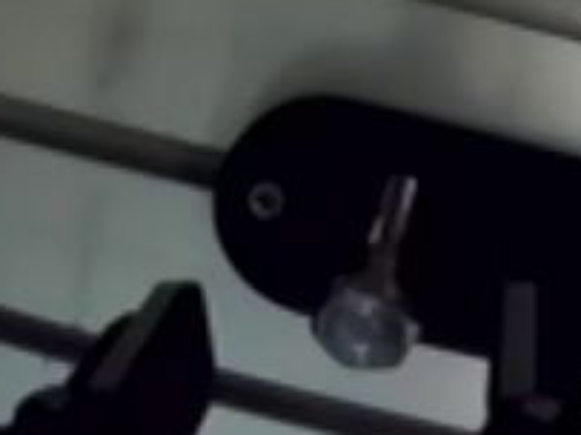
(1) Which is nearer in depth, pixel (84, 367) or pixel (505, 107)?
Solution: Pixel (84, 367)
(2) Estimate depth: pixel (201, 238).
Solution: 0.241 m
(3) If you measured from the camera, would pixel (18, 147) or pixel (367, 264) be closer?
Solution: Pixel (367, 264)
